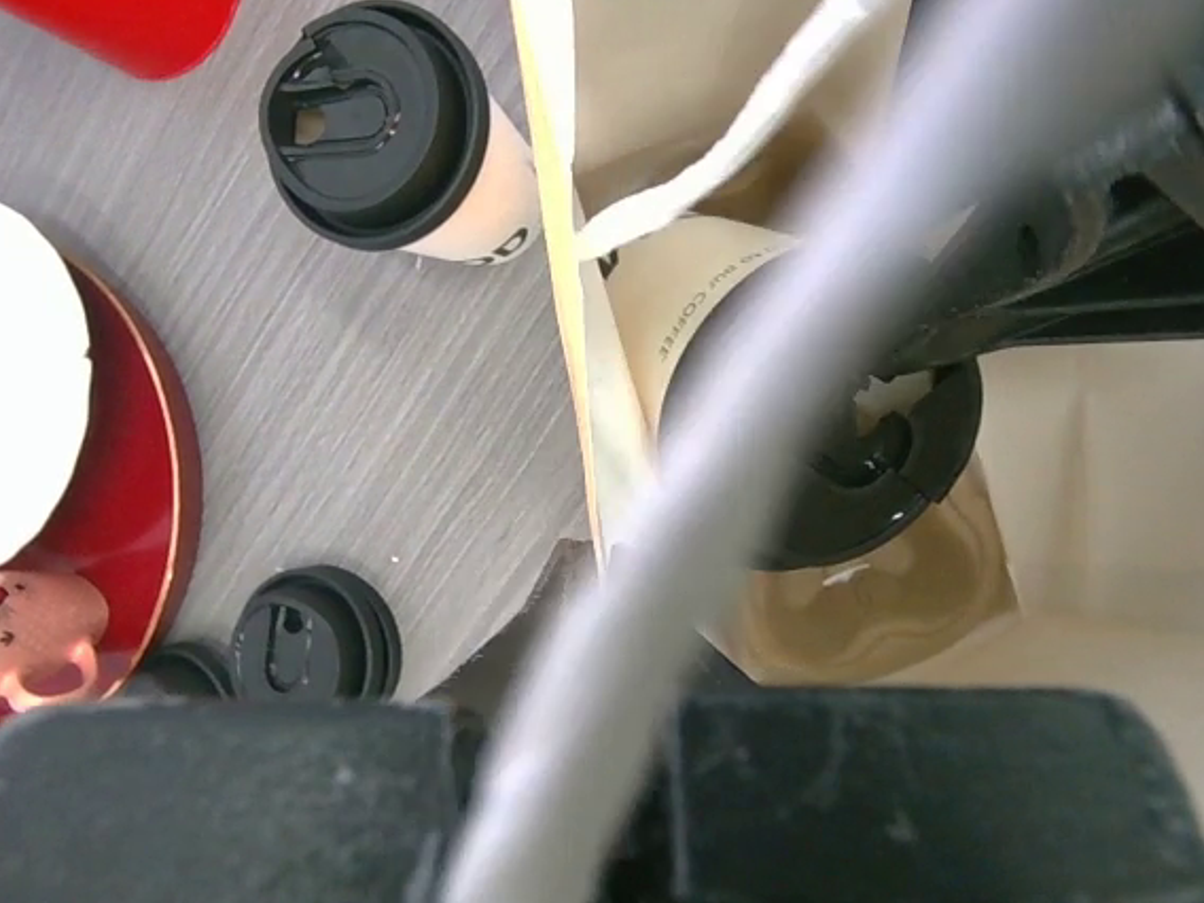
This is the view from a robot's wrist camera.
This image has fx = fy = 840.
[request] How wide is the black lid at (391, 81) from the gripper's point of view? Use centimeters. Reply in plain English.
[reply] Measured across, the black lid at (391, 81) comes to 8.2 centimeters.
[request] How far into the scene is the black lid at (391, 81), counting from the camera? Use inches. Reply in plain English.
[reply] The z-distance from the camera to the black lid at (391, 81) is 11.3 inches.
